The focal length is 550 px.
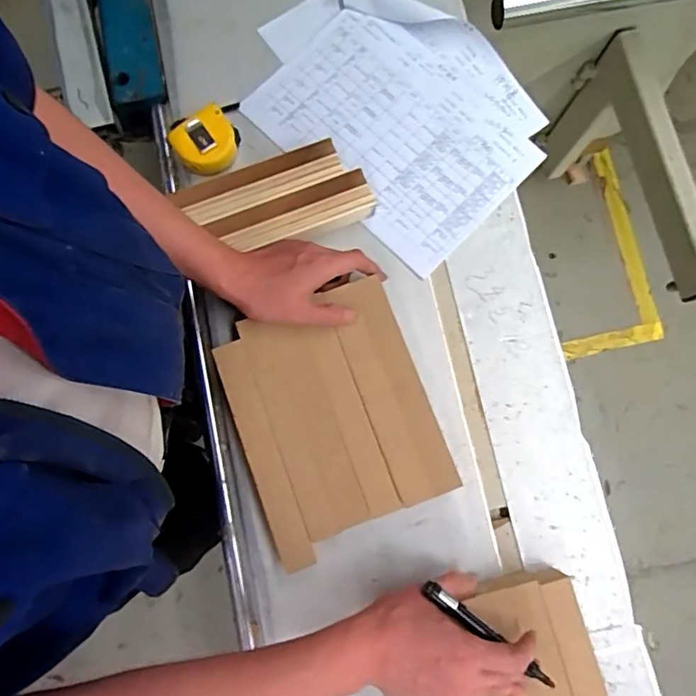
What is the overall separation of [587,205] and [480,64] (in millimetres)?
1076

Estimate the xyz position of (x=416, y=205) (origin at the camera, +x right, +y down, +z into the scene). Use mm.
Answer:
(78, -161, 625)

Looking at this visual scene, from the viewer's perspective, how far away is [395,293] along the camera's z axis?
0.60 meters

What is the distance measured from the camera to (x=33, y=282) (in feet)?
0.93

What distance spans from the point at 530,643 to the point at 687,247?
0.77 m

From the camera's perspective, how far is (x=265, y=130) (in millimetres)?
638

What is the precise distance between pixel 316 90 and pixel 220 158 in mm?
145

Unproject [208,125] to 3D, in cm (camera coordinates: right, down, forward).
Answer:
(-15.2, -24.3, 60.3)

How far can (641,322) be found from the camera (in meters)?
1.50

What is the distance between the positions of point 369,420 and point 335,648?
0.20 meters

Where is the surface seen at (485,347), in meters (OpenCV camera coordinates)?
(0.149, 0.000, 0.597)

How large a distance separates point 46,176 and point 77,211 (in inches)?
1.17

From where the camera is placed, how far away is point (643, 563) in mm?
1393

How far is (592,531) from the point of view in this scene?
22.12 inches

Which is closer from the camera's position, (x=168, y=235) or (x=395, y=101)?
(x=168, y=235)

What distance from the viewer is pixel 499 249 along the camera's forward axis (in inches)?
24.40

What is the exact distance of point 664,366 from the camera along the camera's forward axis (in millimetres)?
1492

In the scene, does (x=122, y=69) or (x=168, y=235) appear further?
(x=122, y=69)

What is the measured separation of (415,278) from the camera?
23.95 inches

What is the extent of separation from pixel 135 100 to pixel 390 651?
0.63 meters

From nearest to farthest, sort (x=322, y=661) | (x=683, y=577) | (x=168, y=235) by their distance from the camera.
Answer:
(x=322, y=661)
(x=168, y=235)
(x=683, y=577)

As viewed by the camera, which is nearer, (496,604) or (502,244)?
(496,604)

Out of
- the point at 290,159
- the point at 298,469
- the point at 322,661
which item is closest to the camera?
the point at 322,661
